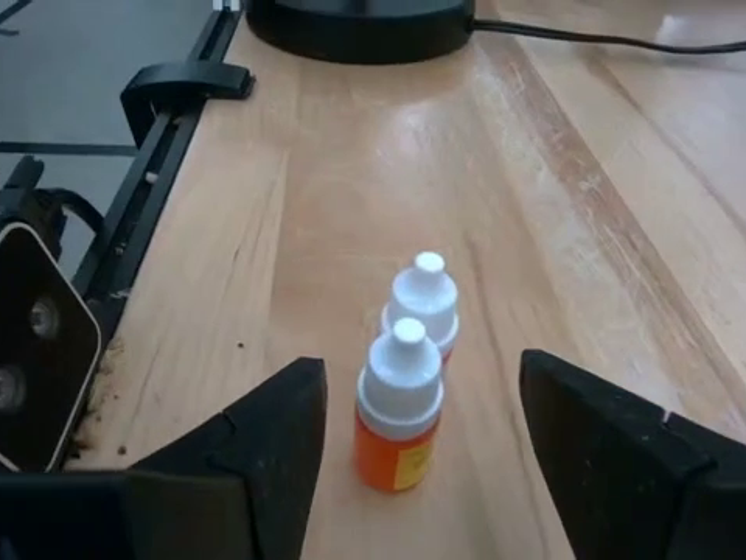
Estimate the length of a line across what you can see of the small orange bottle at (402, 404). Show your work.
Actual span ≈ 1.6 cm
Edge pixels: (358, 401), (440, 408)
Span in pixels = √((440 − 358)² + (408 − 401)²) = 82 px
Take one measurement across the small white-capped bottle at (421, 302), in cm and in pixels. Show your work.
Actual span ≈ 1.5 cm
Edge pixels: (392, 292), (457, 315)
Span in pixels = √((457 − 392)² + (315 − 292)²) = 69 px
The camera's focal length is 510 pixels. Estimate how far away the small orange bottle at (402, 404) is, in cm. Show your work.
Distance = focal length × actual span ÷ span in pixels = 510 × 1.6 ÷ 82 = 10.0 cm
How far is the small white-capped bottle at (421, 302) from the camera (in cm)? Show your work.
Distance = focal length × actual span ÷ span in pixels = 510 × 1.5 ÷ 69 = 11.1 cm
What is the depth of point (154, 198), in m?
0.195
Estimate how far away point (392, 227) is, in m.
0.189
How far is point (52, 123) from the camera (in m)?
1.793
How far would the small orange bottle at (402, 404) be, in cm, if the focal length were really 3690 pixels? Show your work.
Distance = focal length × actual span ÷ span in pixels = 3690 × 1.6 ÷ 82 = 72.0 cm
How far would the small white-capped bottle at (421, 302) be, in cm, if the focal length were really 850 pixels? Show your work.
Distance = focal length × actual span ÷ span in pixels = 850 × 1.5 ÷ 69 = 18.5 cm
